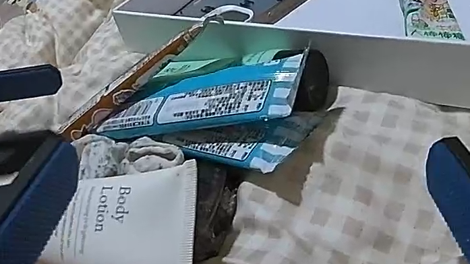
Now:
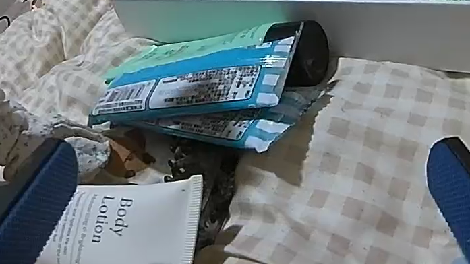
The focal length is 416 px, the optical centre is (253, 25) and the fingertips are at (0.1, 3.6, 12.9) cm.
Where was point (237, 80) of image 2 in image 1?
[248, 94]
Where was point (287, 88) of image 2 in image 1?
[294, 108]
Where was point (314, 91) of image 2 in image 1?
[315, 117]
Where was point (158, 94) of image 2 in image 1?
[167, 110]
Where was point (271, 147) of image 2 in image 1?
[275, 169]
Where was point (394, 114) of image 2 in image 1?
[391, 141]
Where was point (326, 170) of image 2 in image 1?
[327, 191]
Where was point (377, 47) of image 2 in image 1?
[375, 79]
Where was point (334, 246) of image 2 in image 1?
[334, 261]
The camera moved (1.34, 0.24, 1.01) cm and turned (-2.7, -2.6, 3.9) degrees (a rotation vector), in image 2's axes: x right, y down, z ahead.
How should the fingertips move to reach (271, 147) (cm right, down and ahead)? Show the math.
Match in image 1: (275, 169)
Lens distortion: small
With the camera's turn undone = (275, 169) rotated by (2.7, 2.6, -3.9) degrees = (302, 145)
Disparity in x = 302 - 271 = 31 px
Pixels from centre = 302 - 253 = 49 px
Depth = (focal length · move right - pixels from centre · move ahead) / disparity = (416 · 1.34 - 49 · 1.01) / 31 = (557.44 - 49.49) / 31 = 507.95 / 31 = 16.4 cm
Right of the camera ≈ 0.7 cm
Down from the camera ≈ 5.0 cm
From the fingertips = (right, down, depth) - fingertips = (0.7, 5.0, 16.4) - (0.1, 3.6, 12.9) = (0.6, 1.4, 3.5) cm
Between the fingers? no
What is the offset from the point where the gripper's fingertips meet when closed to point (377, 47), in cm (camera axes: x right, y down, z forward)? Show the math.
Match in image 1: (375, 79)
Lens distortion: small
With the camera's turn undone = (375, 79) rotated by (2.7, 2.6, -3.9) degrees = (398, 51)
Disparity in x = 398 - 377 = 21 px
Pixels from centre = 398 - 253 = 145 px
Depth = (focal length · move right - pixels from centre · move ahead) / disparity = (416 · 1.34 - 145 · 1.01) / 21 = (557.44 - 146.45) / 21 = 410.99 / 21 = 19.6 cm
Right of the camera ≈ 6.1 cm
Down from the camera ≈ 1.1 cm
From the fingertips = (right, down, depth) - fingertips = (6.1, 1.1, 19.6) - (0.1, 3.6, 12.9) = (6.0, -2.5, 6.7) cm
Between the fingers? no
